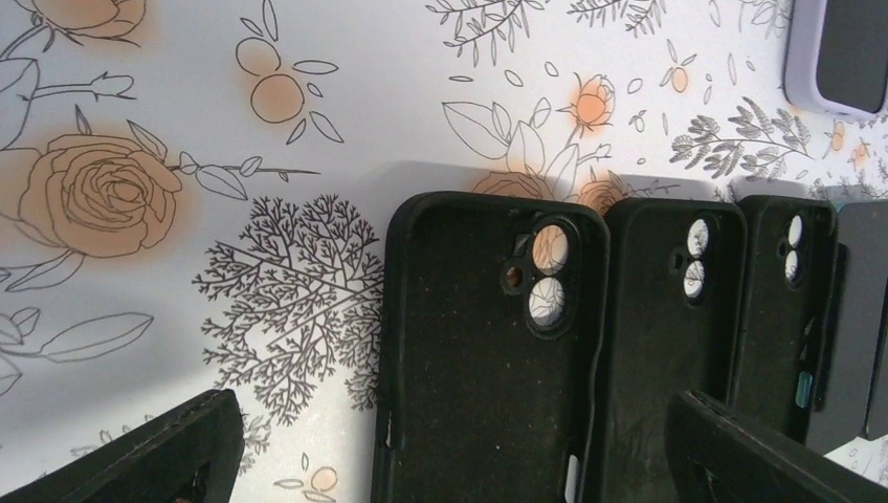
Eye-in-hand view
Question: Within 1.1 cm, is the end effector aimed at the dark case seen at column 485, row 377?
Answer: No.

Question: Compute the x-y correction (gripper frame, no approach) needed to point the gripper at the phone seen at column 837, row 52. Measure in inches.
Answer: 6.9 in right; 2.6 in up.

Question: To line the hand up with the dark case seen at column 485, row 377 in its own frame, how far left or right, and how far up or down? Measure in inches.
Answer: 0.4 in right; 1.0 in down.

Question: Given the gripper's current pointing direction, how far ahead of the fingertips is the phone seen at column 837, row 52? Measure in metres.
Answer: Approx. 0.154 m.

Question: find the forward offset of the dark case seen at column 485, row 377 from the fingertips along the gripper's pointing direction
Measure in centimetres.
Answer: Approx. 4.1 cm.

